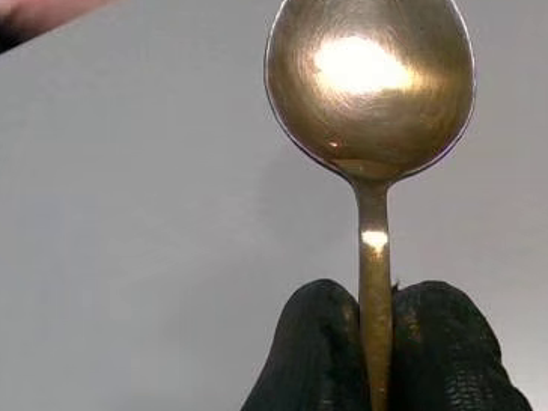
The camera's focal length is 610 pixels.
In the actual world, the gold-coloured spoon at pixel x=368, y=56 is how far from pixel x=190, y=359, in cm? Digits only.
13.1

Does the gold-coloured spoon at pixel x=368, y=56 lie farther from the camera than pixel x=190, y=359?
No

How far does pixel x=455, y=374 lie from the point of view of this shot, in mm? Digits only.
67

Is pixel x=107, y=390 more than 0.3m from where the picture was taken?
No

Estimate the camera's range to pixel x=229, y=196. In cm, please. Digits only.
27.6

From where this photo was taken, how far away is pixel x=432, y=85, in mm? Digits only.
119

